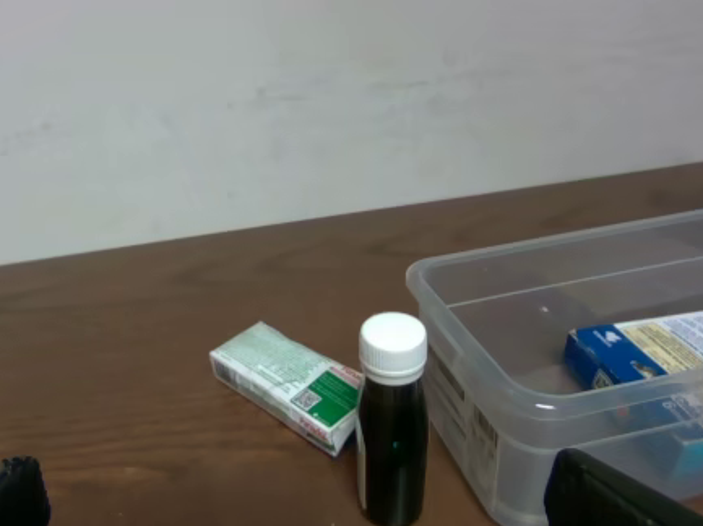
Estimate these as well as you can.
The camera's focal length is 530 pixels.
side offset from the gripper to the dark bottle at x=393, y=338 = 0.05 meters right
fingertip advance needed to reach the dark bottle = 0.13 meters
